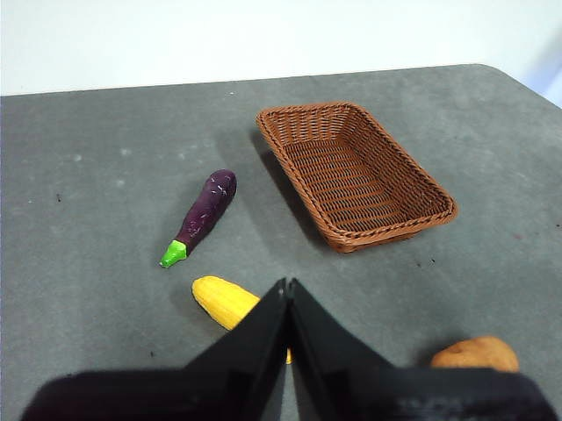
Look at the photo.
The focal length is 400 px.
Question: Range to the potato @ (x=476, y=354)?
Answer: roughly 40 cm

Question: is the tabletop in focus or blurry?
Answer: in focus

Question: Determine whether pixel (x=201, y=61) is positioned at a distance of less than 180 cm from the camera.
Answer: yes

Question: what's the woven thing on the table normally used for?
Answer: It's normally used for holding or carrying things like bread or produce.

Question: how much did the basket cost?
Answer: can't tell from a photo

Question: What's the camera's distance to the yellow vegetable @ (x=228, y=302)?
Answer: roughly 40 cm

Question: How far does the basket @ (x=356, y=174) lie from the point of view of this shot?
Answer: roughly 63 cm

